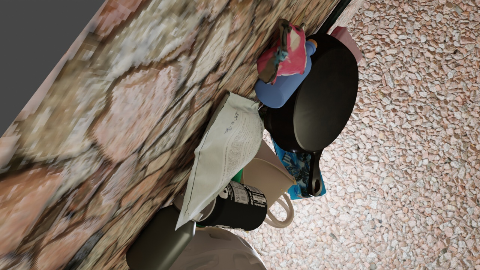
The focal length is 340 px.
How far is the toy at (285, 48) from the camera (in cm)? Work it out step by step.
Edge pixels: (280, 18), (280, 76)
Actual span ≈ 6.2 cm
Span in the image = 76 - 18 = 58 px
Distance from the camera = focal length · actual span / span in the image = 340 · 6.2 / 58 = 36.3 cm
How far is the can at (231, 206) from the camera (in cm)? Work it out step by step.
Edge pixels: (201, 211), (267, 211)
Actual span ≈ 11.1 cm
Span in the image = 267 - 201 = 66 px
Distance from the camera = focal length · actual span / span in the image = 340 · 11.1 / 66 = 57.2 cm
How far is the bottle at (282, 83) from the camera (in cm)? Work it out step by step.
Edge pixels: (256, 95), (316, 46)
Actual span ≈ 11.2 cm
Span in the image = √((316 - 256)² + (95 - 46)²) = 77 px
Distance from the camera = focal length · actual span / span in the image = 340 · 11.2 / 77 = 49.5 cm
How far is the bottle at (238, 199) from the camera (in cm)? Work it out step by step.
Edge pixels: (247, 166), (197, 225)
Actual span ≈ 14.9 cm
Span in the image = √((247 - 197)² + (225 - 166)²) = 77 px
Distance from the camera = focal length · actual span / span in the image = 340 · 14.9 / 77 = 65.8 cm
